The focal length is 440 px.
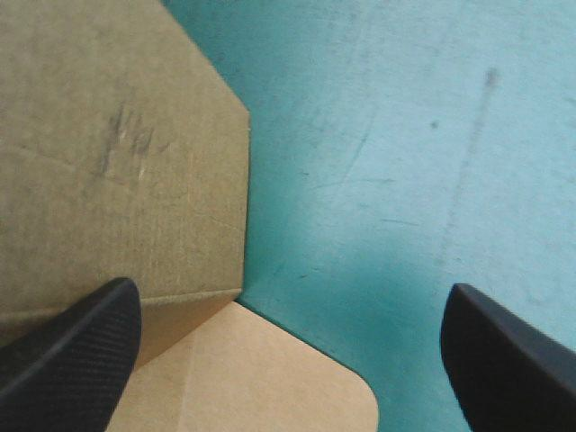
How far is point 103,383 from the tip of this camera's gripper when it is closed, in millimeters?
49

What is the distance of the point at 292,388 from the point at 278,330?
1.13 inches

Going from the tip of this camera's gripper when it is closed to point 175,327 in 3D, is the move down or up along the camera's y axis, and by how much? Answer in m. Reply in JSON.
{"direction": "down", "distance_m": 0.025}

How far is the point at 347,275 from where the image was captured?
0.763ft

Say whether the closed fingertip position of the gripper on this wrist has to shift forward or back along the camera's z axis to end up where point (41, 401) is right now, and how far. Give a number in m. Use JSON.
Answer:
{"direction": "back", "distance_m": 0.046}

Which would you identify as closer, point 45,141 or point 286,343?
point 45,141

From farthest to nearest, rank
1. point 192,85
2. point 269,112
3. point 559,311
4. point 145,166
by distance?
point 269,112, point 559,311, point 192,85, point 145,166

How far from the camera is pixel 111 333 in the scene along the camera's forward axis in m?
0.104

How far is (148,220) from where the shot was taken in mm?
138

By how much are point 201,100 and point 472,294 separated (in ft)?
0.400

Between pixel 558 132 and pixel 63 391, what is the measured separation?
9.23 inches

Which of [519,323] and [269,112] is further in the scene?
[269,112]

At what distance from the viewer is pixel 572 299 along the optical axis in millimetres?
211

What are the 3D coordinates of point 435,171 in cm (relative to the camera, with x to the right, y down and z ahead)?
(7.7, -1.2, 23.2)

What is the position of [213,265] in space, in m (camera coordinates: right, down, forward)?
(-0.032, 0.031, 0.194)

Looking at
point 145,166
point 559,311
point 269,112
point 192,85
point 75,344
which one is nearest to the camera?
point 75,344

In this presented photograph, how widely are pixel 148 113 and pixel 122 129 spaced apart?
1.5 centimetres

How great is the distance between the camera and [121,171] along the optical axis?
0.404 feet

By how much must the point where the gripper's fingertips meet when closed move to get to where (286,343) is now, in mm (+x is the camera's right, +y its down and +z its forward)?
(-1, 45, 109)

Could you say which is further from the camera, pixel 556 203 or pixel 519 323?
pixel 556 203

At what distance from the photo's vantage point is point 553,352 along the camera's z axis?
0.086 meters

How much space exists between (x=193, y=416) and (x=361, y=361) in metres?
0.093

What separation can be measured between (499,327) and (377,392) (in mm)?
145

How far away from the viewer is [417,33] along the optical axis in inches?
9.59

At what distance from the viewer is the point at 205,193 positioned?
0.603ft

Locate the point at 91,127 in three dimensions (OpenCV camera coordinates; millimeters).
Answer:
(-48, -17, 111)

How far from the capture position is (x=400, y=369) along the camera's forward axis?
8.70 inches
